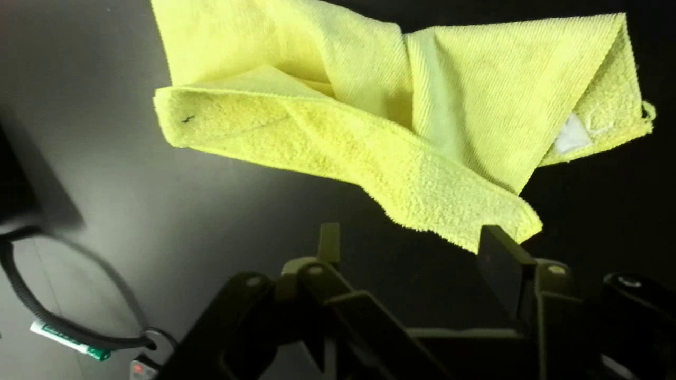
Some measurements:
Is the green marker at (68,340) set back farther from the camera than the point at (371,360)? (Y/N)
Y.

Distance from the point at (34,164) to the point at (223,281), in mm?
~254 mm.

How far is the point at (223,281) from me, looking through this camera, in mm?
~424 mm.

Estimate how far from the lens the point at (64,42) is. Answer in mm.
~355 mm.

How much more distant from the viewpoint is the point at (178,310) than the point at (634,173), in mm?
~222 mm.

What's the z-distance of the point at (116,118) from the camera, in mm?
~374 mm.

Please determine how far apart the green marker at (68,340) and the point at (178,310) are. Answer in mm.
~237 mm.

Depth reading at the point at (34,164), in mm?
~439 mm.

